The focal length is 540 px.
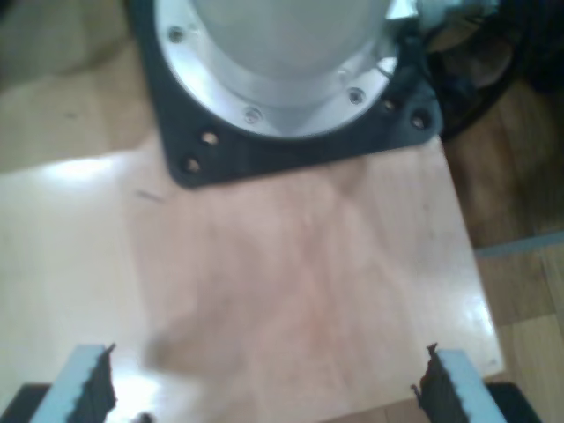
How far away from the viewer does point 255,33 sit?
18.7 centimetres

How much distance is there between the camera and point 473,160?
1.107 meters

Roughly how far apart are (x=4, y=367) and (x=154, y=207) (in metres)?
0.100

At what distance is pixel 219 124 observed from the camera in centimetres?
26.0

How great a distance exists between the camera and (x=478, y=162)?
1107 millimetres

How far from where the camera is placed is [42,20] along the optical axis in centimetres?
27.4

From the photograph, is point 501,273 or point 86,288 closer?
point 86,288

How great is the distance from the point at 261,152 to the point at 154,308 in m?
0.093

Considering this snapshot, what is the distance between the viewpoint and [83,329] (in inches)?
10.14

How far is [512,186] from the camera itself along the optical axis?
43.68 inches

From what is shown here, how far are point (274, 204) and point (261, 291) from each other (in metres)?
0.044

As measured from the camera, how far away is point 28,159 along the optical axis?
0.265 m

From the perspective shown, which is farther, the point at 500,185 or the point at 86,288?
the point at 500,185

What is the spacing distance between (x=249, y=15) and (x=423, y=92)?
138 millimetres

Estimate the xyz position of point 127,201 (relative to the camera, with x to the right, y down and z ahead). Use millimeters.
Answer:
(-77, -7, 268)

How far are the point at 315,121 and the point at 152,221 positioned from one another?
0.312 feet

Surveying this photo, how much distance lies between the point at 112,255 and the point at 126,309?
27 mm

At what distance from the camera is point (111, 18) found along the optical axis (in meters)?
0.279

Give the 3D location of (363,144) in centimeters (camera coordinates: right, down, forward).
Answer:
(4.2, -3.7, 28.1)

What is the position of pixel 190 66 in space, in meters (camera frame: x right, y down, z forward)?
(-0.045, -0.072, 0.263)

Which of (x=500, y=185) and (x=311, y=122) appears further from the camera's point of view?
(x=500, y=185)
